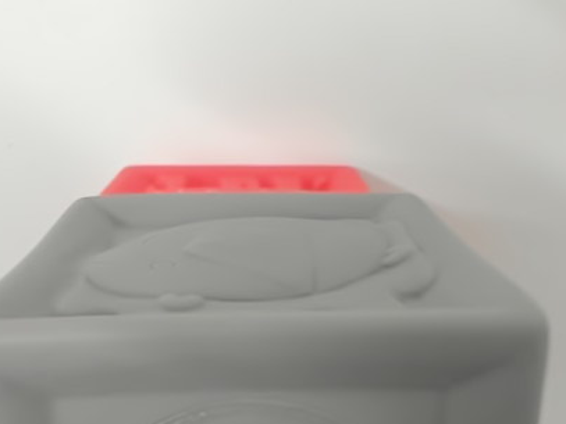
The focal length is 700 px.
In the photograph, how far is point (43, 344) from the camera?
0.253 ft

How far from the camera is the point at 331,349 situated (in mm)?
79

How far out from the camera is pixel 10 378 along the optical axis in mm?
78

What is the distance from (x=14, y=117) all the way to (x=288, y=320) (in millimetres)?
103

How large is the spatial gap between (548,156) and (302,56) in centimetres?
6.1

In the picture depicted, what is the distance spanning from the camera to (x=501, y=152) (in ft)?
0.536

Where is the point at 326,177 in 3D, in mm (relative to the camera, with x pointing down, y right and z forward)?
(-7, 9, 153)

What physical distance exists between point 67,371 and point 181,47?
3.70 inches

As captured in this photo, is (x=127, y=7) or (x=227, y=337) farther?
(x=127, y=7)

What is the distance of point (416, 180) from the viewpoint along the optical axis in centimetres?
16.4

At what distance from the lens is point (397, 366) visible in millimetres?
81

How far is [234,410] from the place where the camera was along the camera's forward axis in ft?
0.262

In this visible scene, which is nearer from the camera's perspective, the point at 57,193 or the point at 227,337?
the point at 227,337

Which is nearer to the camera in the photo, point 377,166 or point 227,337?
point 227,337

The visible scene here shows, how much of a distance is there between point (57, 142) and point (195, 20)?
0.041 metres

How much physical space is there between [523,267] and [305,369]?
106 mm

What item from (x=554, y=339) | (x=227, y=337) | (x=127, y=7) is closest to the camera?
(x=227, y=337)

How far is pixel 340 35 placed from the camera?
156mm

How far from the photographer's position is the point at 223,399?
7.9 cm

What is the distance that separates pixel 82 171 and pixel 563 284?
117mm

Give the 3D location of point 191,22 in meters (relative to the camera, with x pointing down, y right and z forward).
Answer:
(-0.041, -0.020, 0.154)

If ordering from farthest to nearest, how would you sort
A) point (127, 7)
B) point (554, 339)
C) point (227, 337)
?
1. point (554, 339)
2. point (127, 7)
3. point (227, 337)

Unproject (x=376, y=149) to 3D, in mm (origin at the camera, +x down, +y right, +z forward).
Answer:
(-14, 21, 162)
